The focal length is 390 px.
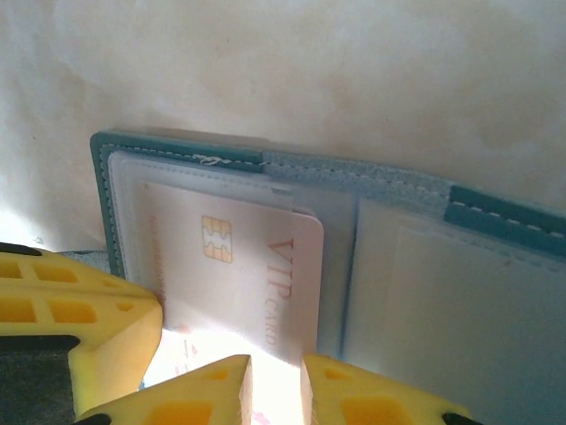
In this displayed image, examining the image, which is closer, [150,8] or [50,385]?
[50,385]

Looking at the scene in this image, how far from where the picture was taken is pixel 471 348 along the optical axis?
0.08m

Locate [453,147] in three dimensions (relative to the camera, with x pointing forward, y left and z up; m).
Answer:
(0.073, -0.032, 0.012)

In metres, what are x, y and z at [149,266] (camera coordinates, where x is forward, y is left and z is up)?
(0.111, 0.038, -0.016)

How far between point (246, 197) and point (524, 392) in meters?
0.07

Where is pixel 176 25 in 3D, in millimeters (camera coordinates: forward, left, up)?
(92, 25, 44)

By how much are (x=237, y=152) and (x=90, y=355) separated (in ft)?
0.18

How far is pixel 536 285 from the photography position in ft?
0.23

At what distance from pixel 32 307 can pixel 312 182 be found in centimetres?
6.8

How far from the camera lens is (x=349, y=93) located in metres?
0.08

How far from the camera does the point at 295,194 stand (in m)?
0.08

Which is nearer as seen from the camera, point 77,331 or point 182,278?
point 77,331

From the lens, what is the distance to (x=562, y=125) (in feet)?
0.21

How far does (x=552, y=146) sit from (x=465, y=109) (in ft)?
0.05

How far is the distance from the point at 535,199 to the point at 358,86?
0.126 ft

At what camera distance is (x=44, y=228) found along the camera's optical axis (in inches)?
5.86

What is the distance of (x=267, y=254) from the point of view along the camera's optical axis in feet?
0.29

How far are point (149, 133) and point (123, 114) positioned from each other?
0.40 inches

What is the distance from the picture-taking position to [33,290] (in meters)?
0.09

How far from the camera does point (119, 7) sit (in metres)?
0.10

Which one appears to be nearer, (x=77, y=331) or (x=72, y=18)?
(x=77, y=331)
